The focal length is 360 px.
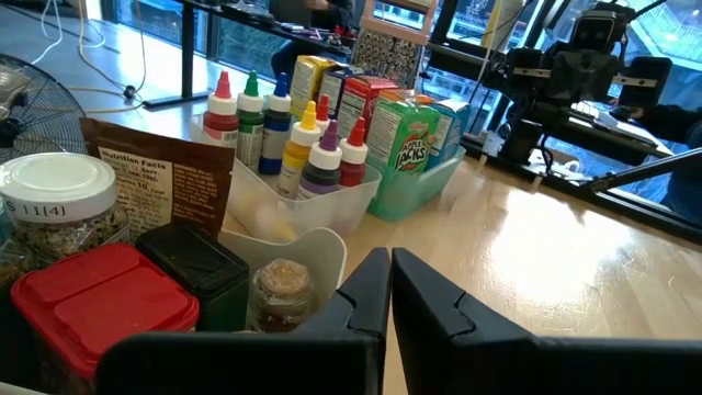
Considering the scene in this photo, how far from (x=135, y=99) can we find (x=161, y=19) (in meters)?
1.632

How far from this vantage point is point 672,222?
0.632 meters

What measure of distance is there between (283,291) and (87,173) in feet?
0.380

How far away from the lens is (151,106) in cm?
263.2

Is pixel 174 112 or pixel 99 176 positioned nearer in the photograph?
pixel 99 176

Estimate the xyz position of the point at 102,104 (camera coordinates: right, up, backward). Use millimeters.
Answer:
(-1739, 666, -2429)

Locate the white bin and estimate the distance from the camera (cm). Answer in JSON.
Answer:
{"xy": [297, 247], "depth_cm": 23.4}

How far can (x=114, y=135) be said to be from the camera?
191 mm

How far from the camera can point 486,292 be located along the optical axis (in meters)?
0.352

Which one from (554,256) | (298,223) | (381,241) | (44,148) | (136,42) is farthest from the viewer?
(136,42)

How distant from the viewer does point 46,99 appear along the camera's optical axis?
130.9 cm

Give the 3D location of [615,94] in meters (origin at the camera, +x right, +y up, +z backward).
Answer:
(0.363, 0.148, -0.488)

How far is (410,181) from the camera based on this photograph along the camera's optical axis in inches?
15.45

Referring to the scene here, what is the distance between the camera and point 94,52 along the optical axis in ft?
10.822

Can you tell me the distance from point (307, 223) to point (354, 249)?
0.069m

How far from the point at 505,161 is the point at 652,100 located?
0.251 metres

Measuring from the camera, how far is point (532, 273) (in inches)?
15.74

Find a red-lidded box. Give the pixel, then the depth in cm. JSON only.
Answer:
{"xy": [104, 302], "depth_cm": 14.4}

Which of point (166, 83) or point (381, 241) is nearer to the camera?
point (381, 241)
